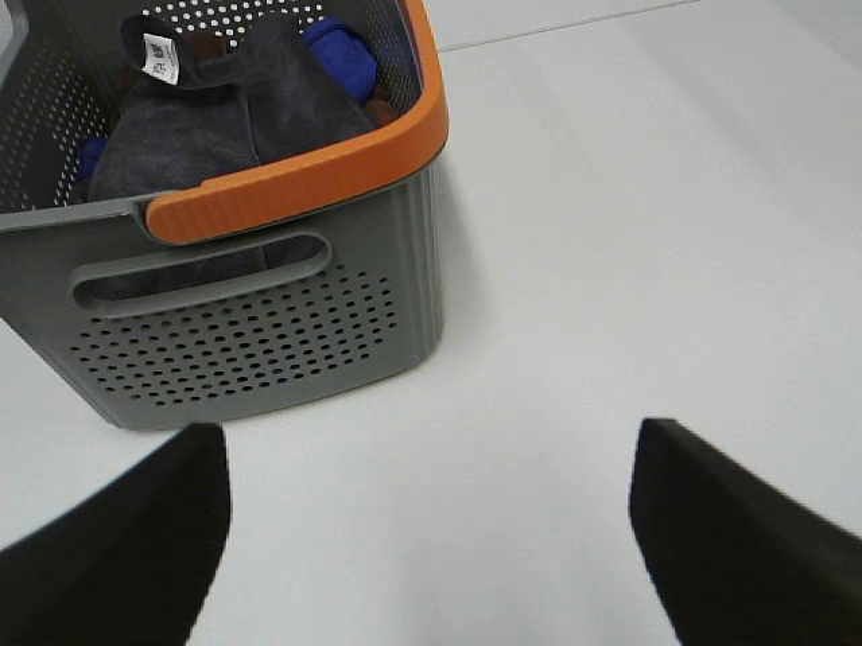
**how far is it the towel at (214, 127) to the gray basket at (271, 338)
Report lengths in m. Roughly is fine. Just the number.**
0.20

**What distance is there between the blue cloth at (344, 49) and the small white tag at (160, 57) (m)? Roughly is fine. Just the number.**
0.14

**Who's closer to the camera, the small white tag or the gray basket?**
gray basket

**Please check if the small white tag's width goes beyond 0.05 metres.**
Nope.

